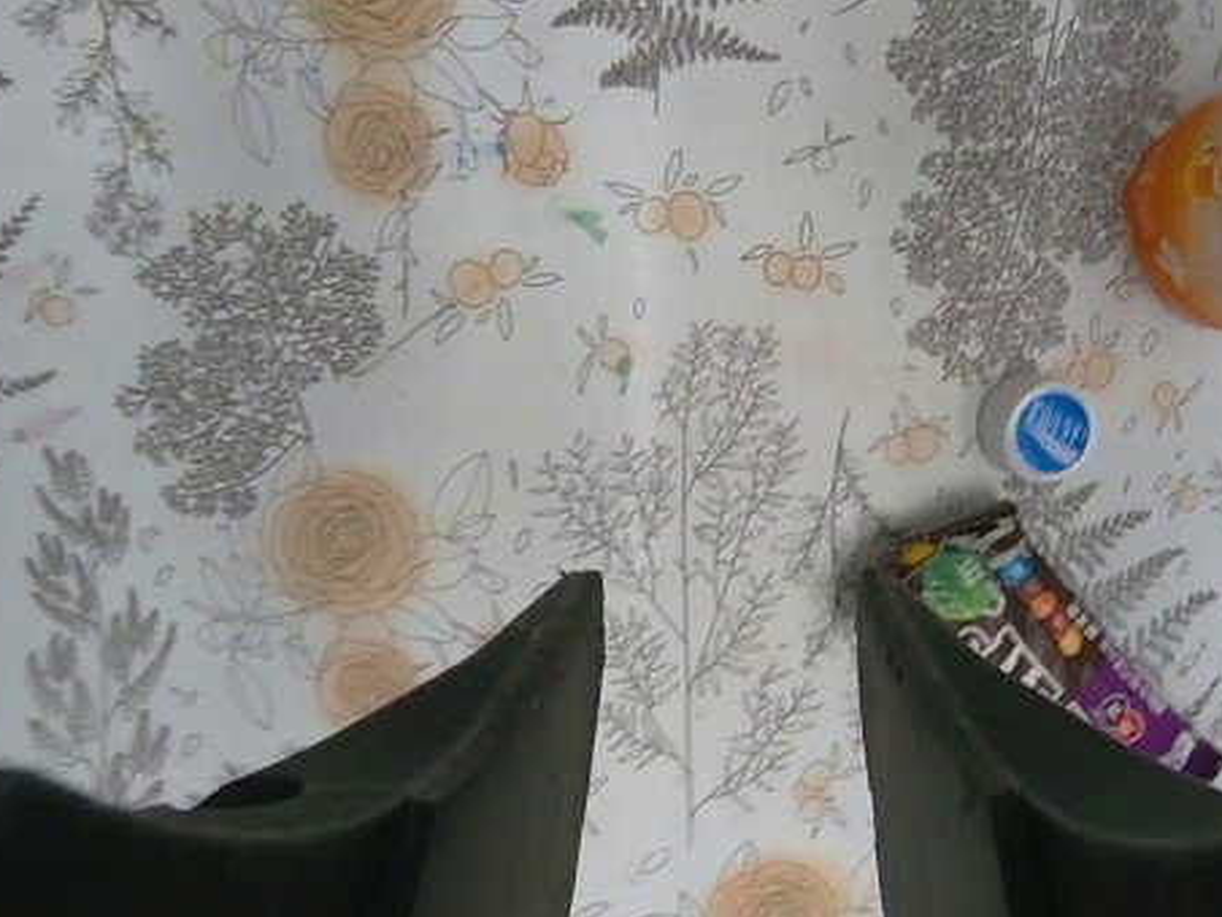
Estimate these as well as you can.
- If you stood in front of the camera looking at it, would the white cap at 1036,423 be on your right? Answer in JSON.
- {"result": "no"}
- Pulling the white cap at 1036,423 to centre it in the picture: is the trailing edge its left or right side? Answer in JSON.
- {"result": "right"}
